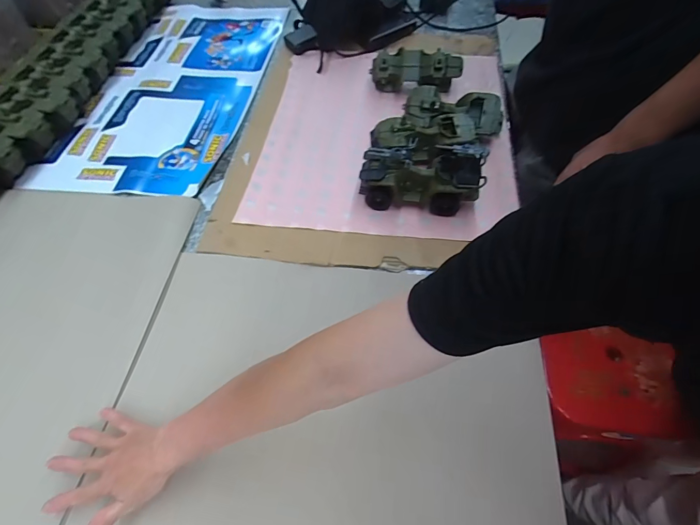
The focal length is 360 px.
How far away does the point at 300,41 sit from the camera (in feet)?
2.875

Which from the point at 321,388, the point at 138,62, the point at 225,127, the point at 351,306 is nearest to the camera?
the point at 321,388

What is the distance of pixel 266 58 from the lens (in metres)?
0.893

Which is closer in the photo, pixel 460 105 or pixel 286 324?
pixel 286 324

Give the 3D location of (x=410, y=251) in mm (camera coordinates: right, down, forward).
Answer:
(99, -17, 593)

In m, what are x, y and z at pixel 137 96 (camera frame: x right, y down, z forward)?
(-0.488, -0.382, 0.839)

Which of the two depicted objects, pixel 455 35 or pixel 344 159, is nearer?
pixel 344 159

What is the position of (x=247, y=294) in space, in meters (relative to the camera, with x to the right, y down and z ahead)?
(-0.173, 0.054, 0.618)

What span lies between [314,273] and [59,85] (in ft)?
2.226

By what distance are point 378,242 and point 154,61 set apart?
77.2cm

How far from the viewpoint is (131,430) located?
17.38 inches

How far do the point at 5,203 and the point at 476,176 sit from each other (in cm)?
85.1

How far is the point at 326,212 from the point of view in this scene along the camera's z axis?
0.639 metres

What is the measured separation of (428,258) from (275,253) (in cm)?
25.0

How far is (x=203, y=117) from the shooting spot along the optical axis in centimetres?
79.3

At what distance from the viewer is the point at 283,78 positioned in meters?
0.845

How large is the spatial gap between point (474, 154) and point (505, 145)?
20.2cm

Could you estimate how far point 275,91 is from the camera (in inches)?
32.33

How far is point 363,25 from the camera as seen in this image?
98.1 cm

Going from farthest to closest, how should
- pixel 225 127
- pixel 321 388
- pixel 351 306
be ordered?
pixel 225 127 → pixel 351 306 → pixel 321 388

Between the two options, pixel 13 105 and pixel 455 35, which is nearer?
pixel 13 105

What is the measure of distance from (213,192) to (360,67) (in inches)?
18.27

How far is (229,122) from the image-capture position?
30.76 inches
